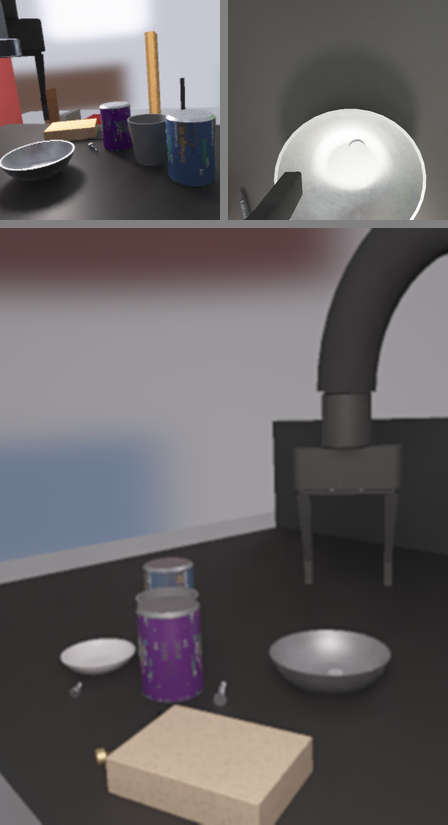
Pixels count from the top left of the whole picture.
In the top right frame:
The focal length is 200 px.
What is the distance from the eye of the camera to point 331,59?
0.707 ft

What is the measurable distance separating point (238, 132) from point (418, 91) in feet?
0.666

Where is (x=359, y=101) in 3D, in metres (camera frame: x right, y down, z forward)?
(0.024, -0.009, 0.218)

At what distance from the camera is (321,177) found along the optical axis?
0.755 feet

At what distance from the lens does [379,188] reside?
0.223 m

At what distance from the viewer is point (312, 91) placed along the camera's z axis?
0.222 metres

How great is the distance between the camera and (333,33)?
0.694 feet

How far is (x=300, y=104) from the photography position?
0.741ft

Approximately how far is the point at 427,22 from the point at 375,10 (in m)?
0.054

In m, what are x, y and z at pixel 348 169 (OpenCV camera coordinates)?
(0.012, 0.067, 0.226)

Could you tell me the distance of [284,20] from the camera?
21.6 cm

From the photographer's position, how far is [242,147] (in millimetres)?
240

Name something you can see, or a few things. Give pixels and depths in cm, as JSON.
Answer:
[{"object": "bowl", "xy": [350, 182], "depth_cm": 22.8}]
